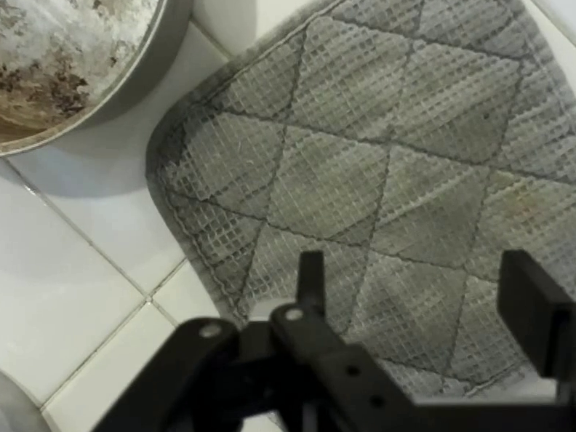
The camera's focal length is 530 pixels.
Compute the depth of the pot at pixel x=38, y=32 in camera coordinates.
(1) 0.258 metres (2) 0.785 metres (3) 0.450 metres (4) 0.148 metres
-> (1) 0.258 metres
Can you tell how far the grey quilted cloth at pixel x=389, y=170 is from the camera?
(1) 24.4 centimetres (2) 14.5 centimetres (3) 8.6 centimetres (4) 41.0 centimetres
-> (1) 24.4 centimetres
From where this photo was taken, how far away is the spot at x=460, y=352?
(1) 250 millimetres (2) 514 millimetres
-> (1) 250 millimetres
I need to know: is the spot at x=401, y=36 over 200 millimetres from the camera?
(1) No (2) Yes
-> (2) Yes
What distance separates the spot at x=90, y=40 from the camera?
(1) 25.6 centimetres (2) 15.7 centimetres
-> (1) 25.6 centimetres
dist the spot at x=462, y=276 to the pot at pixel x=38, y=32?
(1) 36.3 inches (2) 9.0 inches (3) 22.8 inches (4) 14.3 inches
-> (2) 9.0 inches
